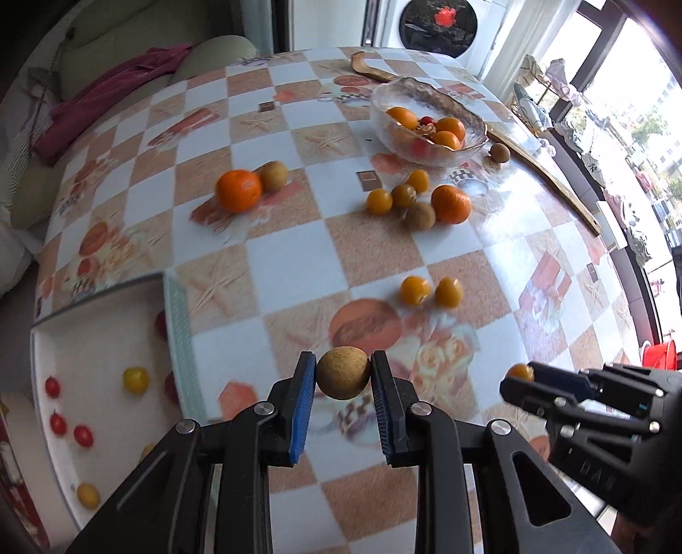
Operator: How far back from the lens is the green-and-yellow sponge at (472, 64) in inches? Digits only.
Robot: Not visible
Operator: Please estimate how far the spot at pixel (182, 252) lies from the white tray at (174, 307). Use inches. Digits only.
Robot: 2.5
